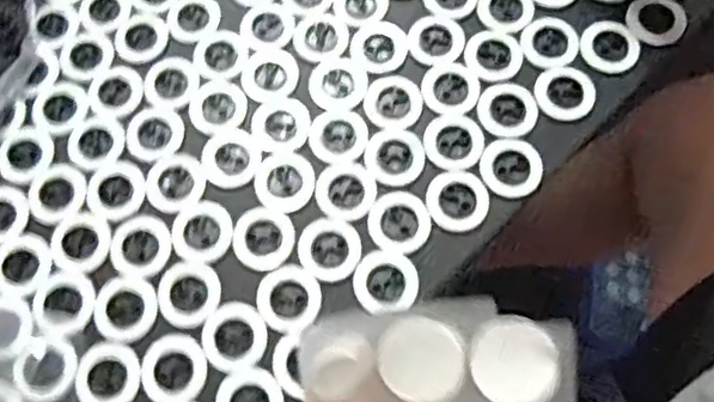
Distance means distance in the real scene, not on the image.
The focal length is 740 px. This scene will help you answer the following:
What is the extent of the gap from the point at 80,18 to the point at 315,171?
154 millimetres

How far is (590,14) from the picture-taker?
1.260ft

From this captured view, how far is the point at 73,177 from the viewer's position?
13.84 inches

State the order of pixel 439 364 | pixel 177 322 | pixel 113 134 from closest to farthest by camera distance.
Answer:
1. pixel 439 364
2. pixel 177 322
3. pixel 113 134

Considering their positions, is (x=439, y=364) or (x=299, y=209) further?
(x=299, y=209)

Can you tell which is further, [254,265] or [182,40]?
[182,40]

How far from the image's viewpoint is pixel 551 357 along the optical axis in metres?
0.250

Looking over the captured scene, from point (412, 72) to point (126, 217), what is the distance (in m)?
0.156

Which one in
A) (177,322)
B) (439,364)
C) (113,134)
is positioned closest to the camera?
(439,364)

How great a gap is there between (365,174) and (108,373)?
14.5cm

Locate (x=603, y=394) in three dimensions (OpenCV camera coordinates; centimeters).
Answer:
(20.2, 15.8, 63.0)

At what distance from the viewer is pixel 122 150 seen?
0.355m

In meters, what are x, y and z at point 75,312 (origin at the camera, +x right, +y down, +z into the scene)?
(-0.125, 0.050, 0.327)

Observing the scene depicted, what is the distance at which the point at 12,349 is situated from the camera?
321 mm

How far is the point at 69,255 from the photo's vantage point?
338mm

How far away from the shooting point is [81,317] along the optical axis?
32.7 cm

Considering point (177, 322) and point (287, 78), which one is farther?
point (287, 78)

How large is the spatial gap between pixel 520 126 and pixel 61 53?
0.236 metres

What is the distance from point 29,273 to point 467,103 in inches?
8.70

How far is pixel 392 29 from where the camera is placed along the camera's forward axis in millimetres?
380

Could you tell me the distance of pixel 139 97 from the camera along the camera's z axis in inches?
14.43

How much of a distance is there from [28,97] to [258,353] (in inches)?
7.00

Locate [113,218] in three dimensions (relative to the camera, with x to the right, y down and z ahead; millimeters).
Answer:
(-114, 8, 345)
